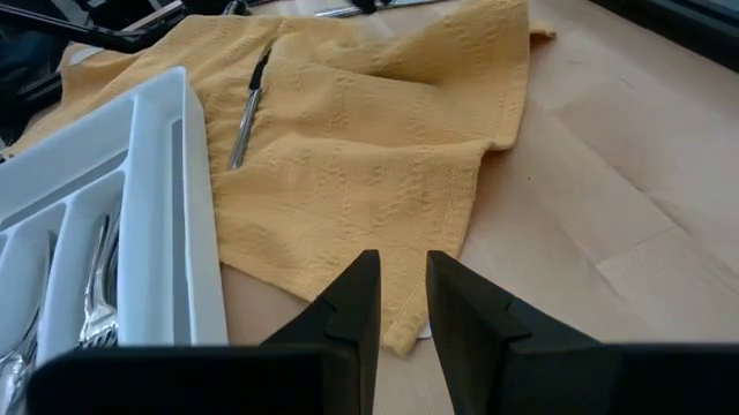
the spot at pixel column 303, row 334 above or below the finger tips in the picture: below
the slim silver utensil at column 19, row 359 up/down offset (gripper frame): down 133 millimetres
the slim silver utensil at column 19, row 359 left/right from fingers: left 250 millimetres
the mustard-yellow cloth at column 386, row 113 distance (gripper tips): 214 millimetres
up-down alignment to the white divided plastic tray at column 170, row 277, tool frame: down 97 millimetres
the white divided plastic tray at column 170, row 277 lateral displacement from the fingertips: left 163 millimetres
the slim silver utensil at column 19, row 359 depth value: 256 millimetres
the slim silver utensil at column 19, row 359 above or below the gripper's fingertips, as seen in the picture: below
